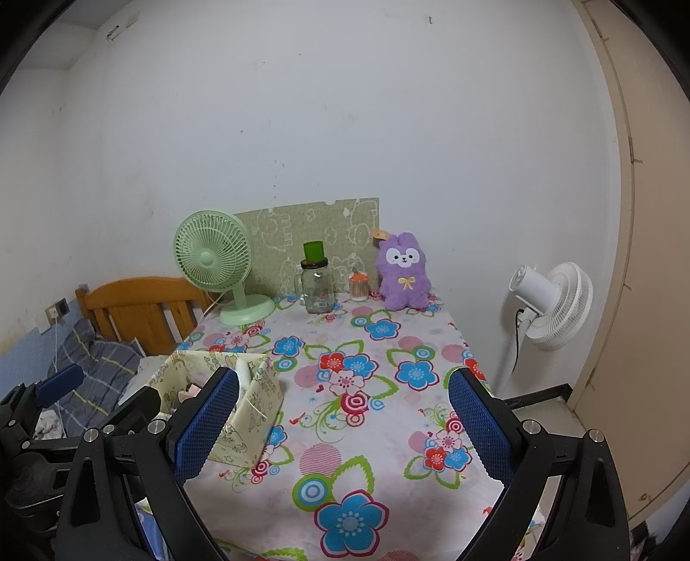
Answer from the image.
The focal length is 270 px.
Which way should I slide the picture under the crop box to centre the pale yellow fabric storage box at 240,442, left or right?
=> right
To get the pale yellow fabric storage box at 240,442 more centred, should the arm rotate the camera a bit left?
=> yes
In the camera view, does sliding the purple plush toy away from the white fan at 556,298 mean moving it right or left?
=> left
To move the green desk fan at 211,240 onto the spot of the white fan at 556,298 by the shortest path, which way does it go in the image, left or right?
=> right
